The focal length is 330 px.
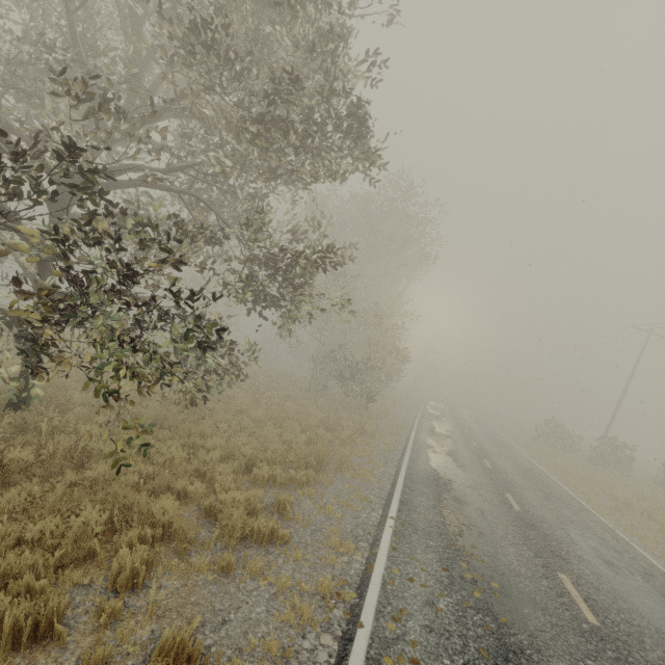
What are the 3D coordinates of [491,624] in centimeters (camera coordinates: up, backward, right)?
(-442, -502, 241)

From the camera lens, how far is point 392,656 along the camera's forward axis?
4.11 meters

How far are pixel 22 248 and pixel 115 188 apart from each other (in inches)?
204

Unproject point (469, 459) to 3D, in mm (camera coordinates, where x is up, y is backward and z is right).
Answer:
(-6008, -15695, 6450)

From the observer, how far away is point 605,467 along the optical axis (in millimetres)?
23828

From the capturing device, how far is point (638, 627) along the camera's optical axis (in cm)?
593

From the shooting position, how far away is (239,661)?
353cm

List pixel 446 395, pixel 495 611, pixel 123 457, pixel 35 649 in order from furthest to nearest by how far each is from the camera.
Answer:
pixel 446 395 → pixel 495 611 → pixel 123 457 → pixel 35 649

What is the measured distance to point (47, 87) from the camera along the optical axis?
9445 mm

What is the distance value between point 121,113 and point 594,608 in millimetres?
12084

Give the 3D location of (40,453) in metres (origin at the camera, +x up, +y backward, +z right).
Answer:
(-2.36, -6.47, -5.69)

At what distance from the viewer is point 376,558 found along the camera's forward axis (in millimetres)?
6129

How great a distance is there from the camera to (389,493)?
379 inches

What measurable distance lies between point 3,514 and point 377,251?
22.4 m

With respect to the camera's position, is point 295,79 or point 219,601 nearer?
point 219,601

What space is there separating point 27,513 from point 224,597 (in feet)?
12.0

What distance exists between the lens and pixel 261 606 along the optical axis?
15.0ft

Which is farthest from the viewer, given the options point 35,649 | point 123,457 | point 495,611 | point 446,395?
point 446,395

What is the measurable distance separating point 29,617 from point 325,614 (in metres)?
3.33

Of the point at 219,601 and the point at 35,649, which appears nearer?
the point at 35,649

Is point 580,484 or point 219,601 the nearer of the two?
point 219,601

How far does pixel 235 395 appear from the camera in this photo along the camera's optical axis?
51.8 ft
